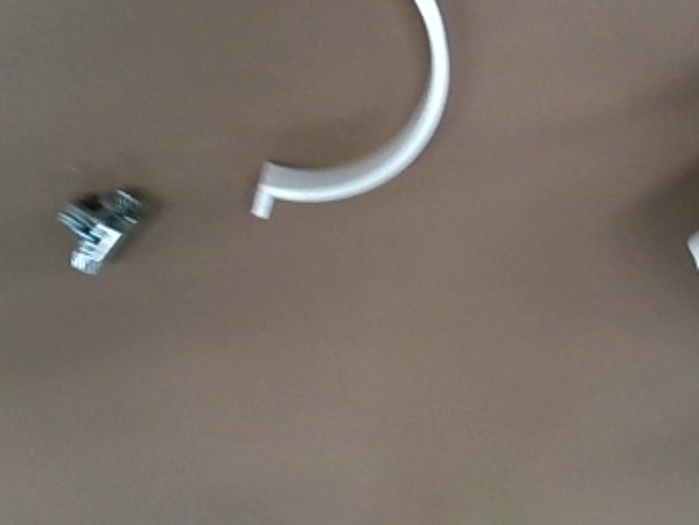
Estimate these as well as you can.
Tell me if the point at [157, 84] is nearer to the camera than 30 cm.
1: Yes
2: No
2
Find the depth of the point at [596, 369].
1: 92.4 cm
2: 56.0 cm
2
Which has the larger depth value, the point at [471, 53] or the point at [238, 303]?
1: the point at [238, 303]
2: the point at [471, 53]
1
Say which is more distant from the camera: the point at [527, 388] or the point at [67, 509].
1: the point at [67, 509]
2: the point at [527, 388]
1
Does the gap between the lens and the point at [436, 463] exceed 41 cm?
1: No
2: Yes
2
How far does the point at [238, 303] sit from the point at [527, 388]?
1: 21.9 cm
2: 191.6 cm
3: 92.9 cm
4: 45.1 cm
1
